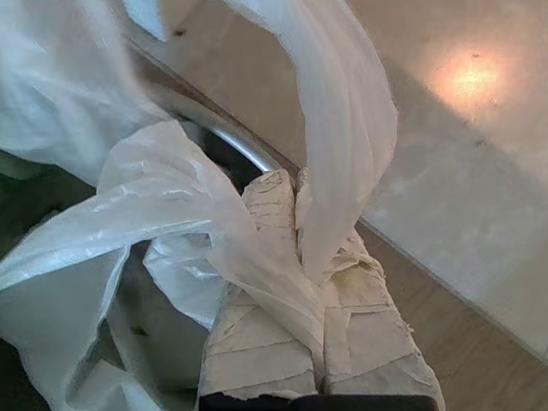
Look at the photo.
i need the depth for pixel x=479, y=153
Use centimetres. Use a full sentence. Pixel x=479, y=153 appears at a camera distance of 49.5cm.
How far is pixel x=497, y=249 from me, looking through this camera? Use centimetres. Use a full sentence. The depth of pixel x=497, y=249 is 50.5cm.
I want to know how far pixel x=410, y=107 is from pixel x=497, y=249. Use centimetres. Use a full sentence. The 3D distance between pixel x=410, y=107 and pixel x=497, y=249 comes to 18.8cm.
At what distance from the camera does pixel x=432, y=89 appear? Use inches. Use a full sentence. From where the picture was taken, pixel x=432, y=89 is about 18.9in away.
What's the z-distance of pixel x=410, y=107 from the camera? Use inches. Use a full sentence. From the lens, pixel x=410, y=107 is about 18.8in away.
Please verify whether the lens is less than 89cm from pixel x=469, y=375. Yes
